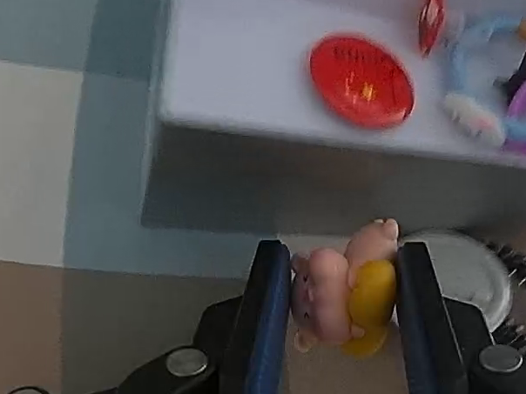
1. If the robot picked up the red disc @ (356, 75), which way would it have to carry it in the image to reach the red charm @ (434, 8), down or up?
up
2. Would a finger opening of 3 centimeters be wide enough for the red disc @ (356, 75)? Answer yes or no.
no
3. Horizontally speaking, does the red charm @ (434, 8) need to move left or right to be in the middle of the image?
left
